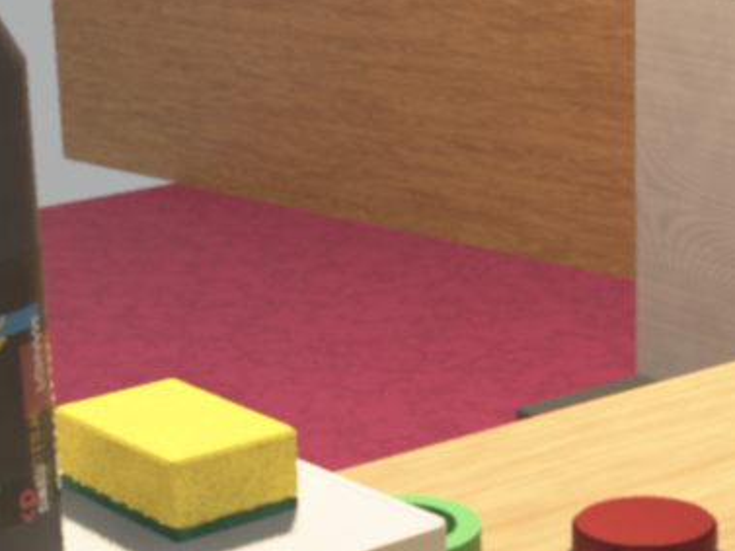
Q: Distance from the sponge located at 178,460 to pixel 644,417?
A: Approximately 749 mm.
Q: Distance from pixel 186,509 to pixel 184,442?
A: Approximately 34 mm.
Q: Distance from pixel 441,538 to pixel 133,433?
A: Approximately 153 mm.
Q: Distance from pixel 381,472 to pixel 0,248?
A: Approximately 732 mm.
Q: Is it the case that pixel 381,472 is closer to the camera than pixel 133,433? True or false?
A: False.
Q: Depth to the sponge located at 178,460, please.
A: It's 1094 mm away.
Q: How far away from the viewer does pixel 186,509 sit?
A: 1099 mm.
